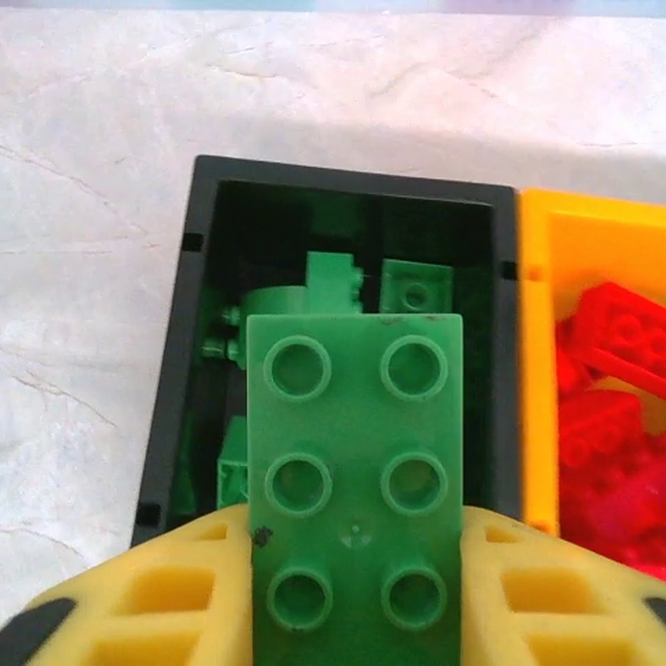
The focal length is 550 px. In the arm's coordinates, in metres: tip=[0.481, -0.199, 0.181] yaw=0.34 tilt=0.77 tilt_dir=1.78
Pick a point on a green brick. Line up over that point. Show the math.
Green brick: pixel (233, 454)
Going straight down, the gripper lands at: (358, 540)
Error right in the picture ≈ -0.033 m
Error up in the picture ≈ 0.027 m
Picture right, in the arm's axes = (cos(yaw), sin(yaw)) = (cos(0.34), sin(0.34)) = (0.943, 0.333)
Picture up, in the arm's axes = (-sin(yaw), cos(yaw)) = (-0.333, 0.943)
Move = error right × picture right + error up × picture up = -0.033 × (0.943, 0.333) + 0.027 × (-0.333, 0.943) = (-0.040, 0.014) m
Goal = tip + move = (0.481, -0.199) + (-0.040, 0.014) = (0.441, -0.185) m
Length of the move = √((-0.040)² + 0.014²) = 0.042 m
Already lined up (within 0.02 m)? 0.042 ≥ 0.02, so no
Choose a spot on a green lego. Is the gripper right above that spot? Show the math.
Green lego: pixel (354, 394)
Going straight down, the gripper lands at: (358, 540)
Error right in the picture ≈ -0.003 m
Error up in the picture ≈ 0.021 m
Picture right, in the arm's axes = (cos(yaw), sin(yaw)) = (cos(0.34), sin(0.34)) = (0.943, 0.333)
Picture up, in the arm's axes = (-sin(yaw), cos(yaw)) = (-0.333, 0.943)
Move = error right × picture right + error up × picture up = -0.003 × (0.943, 0.333) + 0.021 × (-0.333, 0.943) = (-0.010, 0.019) m
Goal = tip + move = (0.481, -0.199) + (-0.010, 0.019) = (0.471, -0.180) m
Length of the move = √((-0.010)² + 0.019²) = 0.021 m
Lined up (within 0.02 m)? 0.021 ≥ 0.02, so no
